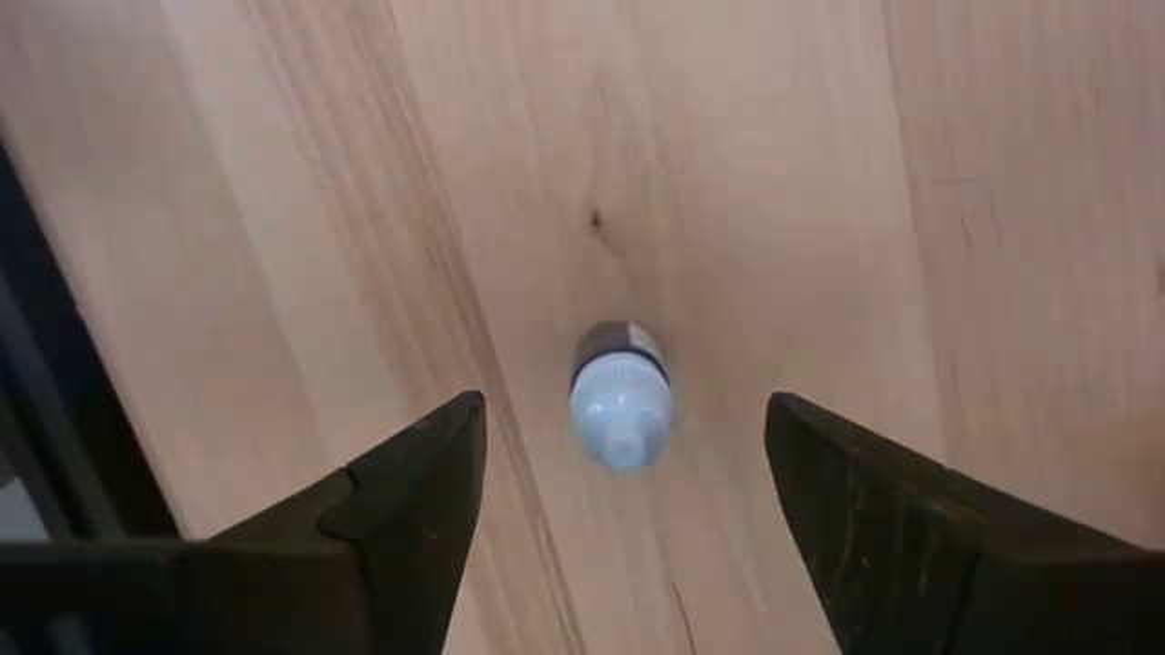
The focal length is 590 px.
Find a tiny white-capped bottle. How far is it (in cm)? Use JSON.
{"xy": [621, 390], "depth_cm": 9.9}
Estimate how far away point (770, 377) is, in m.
0.129
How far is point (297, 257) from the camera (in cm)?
12.8
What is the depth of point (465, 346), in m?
0.131
